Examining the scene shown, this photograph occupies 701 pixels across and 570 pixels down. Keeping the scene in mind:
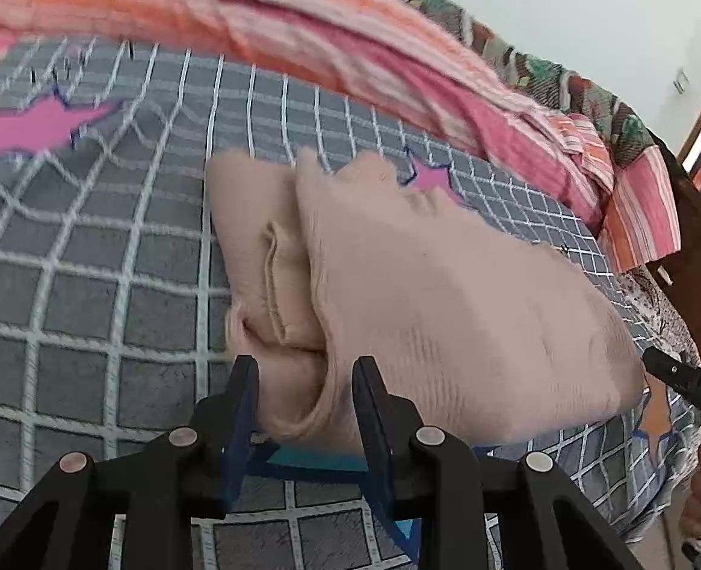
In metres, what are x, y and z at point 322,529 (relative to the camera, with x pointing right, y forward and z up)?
(-0.010, 0.153, -0.121)

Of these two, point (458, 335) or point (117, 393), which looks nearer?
point (117, 393)

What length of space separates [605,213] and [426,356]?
2.463ft

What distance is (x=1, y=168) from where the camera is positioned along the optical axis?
15.6cm

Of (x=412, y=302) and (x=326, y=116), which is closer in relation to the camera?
(x=412, y=302)

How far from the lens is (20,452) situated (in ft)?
0.326

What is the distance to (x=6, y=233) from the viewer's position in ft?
0.441

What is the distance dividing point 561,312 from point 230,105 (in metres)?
0.399

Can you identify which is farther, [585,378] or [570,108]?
[570,108]

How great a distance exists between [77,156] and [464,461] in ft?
0.850

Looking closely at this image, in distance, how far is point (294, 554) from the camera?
0.454 ft

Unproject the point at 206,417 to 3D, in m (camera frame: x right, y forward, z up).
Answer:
(-0.035, 0.082, -0.033)

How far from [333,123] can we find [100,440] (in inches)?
16.17

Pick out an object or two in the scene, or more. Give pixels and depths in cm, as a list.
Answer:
- folded garment (429, 288): 20.6 cm
- rumpled blanket (284, 17): 41.7 cm
- checked sheet (38, 288): 13.1 cm

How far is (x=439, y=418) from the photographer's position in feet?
0.526

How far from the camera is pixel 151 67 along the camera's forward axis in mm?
327

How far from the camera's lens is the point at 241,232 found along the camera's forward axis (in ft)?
0.623

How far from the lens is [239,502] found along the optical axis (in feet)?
0.459
